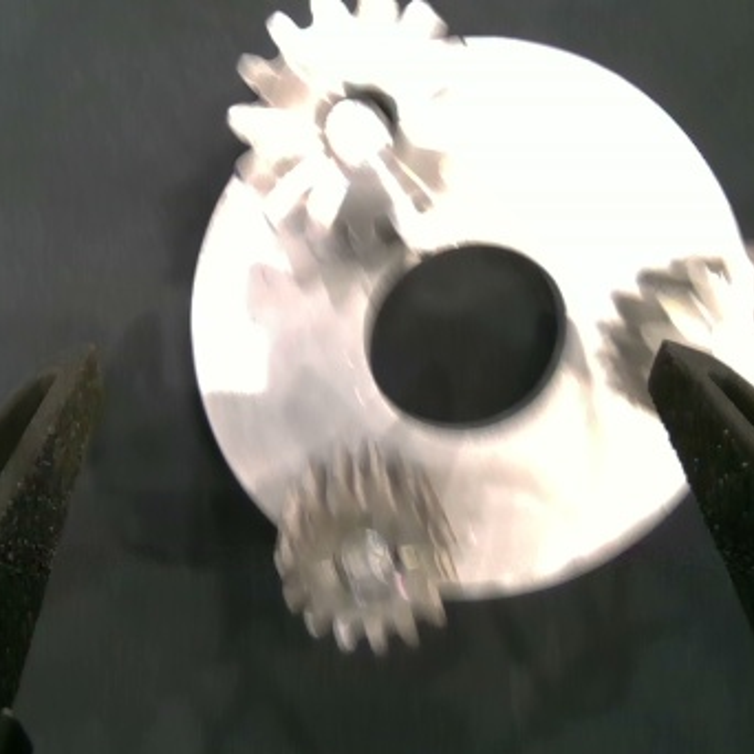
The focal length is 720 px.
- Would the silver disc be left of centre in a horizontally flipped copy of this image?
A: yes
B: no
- A
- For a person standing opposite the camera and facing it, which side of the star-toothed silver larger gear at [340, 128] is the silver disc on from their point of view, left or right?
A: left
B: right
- A
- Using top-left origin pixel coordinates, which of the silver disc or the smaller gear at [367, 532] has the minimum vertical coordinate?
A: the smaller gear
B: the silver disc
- B
